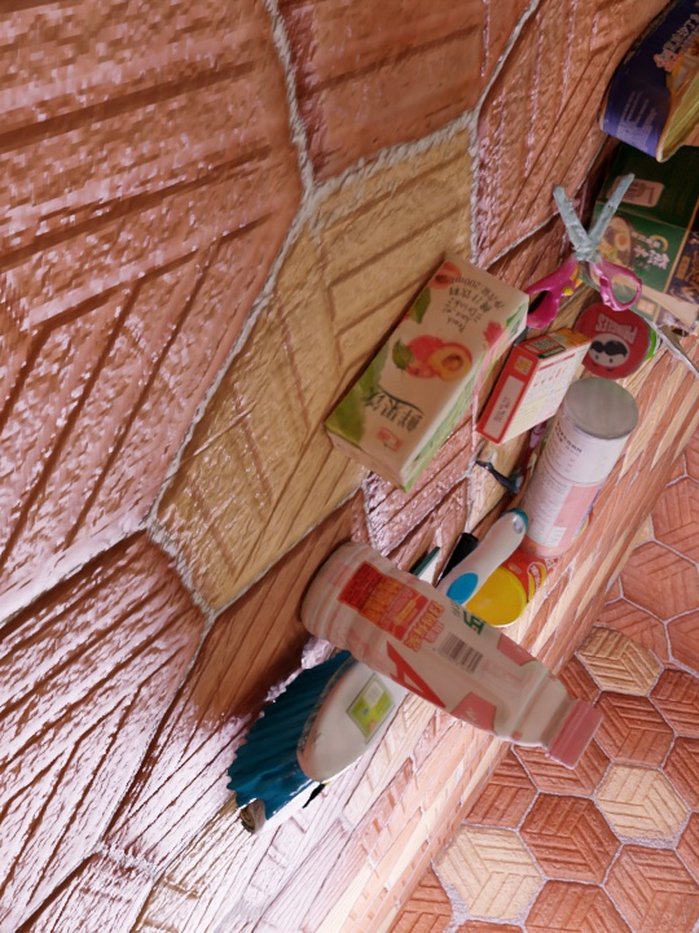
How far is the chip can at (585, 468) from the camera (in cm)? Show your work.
Opposite edges: (617, 382), (527, 550)
Actual size parallel to the image plane ≈ 18.3 cm
Size in the image = sqrt((617 - 527)^2 + (550 - 382)^2) = 191 px
Focal length ≈ 1190 px
Distance from the camera = focal length * actual size / size in the image = 1190 * 18.3 / 191 = 114.0 cm
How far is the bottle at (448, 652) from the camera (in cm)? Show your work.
Opposite edges: (315, 574), (589, 738)
Actual size parallel to the image plane ≈ 20.1 cm
Size in the image = sqrt((589 - 315)^2 + (738 - 574)^2) = 319 px
Distance from the camera = focal length * actual size / size in the image = 1190 * 20.1 / 319 = 75.0 cm
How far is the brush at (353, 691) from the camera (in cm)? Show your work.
Opposite edges: (230, 790), (528, 524)
Actual size parallel to the image plane ≈ 28.3 cm
Size in the image = sqrt((528 - 230)^2 + (790 - 524)^2) = 399 px
Distance from the camera = focal length * actual size / size in the image = 1190 * 28.3 / 399 = 84.4 cm
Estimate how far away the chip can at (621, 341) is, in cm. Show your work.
Opposite edges: (573, 329), (653, 330)
Actual size parallel to the image plane ≈ 7.7 cm
Size in the image = sqrt((653 - 573)^2 + (330 - 329)^2) = 80 px
Distance from the camera = focal length * actual size / size in the image = 1190 * 7.7 / 80 = 114.5 cm
